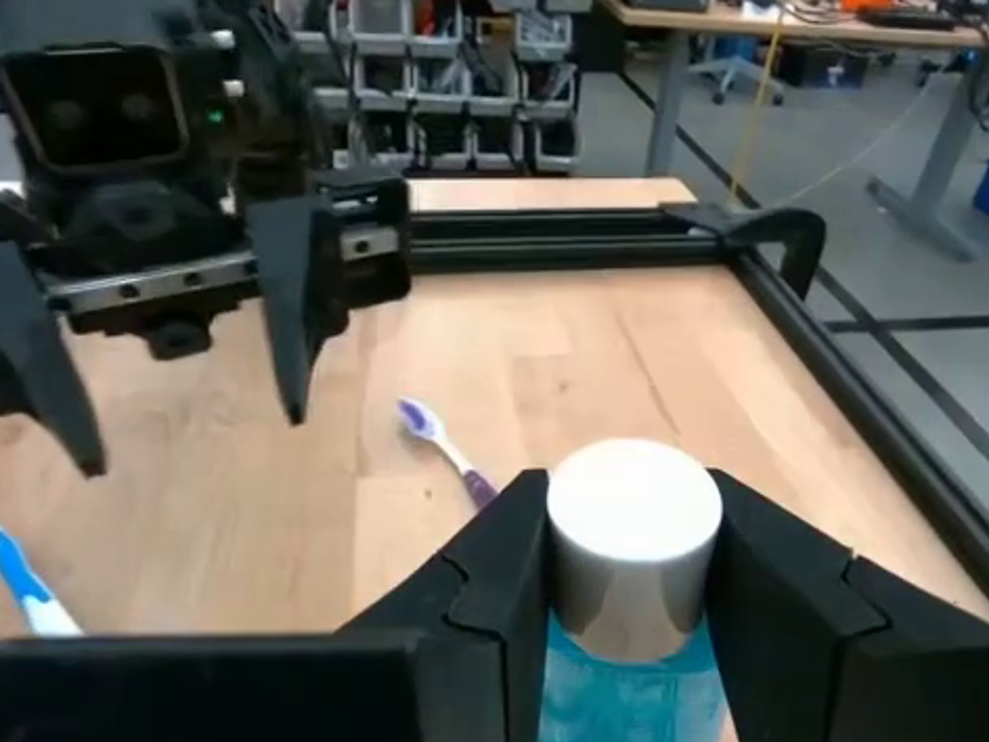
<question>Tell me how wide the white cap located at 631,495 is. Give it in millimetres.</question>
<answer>approximately 19 millimetres</answer>
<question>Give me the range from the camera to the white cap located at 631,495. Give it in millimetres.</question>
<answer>approximately 86 millimetres</answer>
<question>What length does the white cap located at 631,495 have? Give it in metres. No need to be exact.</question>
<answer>approximately 0.03 metres</answer>
